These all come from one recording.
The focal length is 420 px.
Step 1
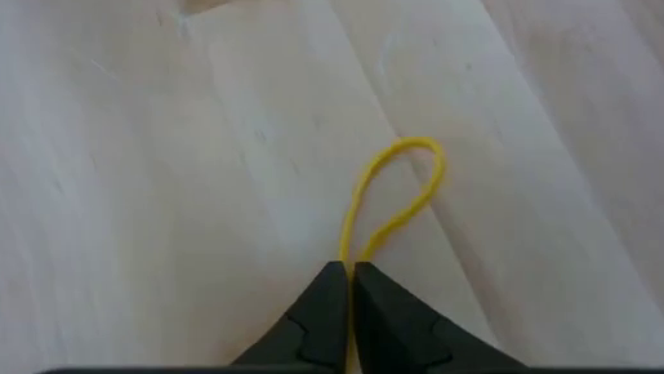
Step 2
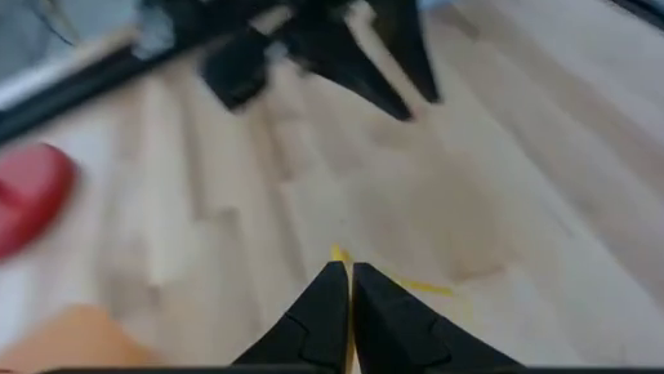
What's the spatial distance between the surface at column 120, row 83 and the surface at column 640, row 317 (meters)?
My estimate is 0.57m.
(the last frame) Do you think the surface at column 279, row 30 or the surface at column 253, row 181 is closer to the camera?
The surface at column 279, row 30, by the look of it.
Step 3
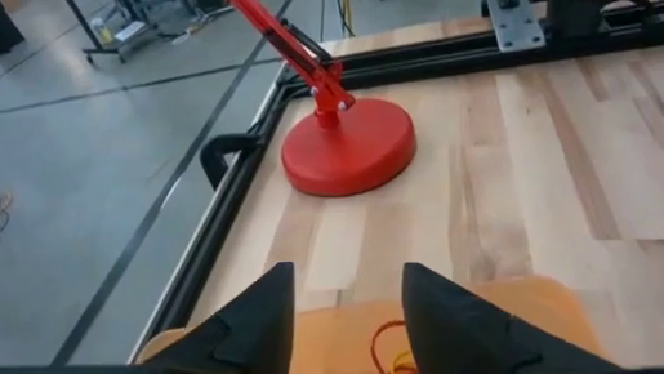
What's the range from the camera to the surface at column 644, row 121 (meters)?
It's 0.39m away.
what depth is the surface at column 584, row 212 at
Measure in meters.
It's 0.33m away.
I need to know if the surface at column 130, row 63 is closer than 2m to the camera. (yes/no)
no
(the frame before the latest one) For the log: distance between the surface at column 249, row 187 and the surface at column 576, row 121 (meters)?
Roughly 0.26m in a straight line.
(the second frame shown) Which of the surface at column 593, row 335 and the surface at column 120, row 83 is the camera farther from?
That would be the surface at column 120, row 83.
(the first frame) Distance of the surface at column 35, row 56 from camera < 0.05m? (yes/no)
no
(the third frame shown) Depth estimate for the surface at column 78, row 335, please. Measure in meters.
1.45m from the camera.
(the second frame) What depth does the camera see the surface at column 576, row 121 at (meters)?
Around 0.31m.
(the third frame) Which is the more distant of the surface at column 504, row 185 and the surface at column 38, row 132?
The surface at column 38, row 132 is the farther one.
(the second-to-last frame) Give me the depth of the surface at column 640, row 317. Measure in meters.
About 0.22m from the camera.
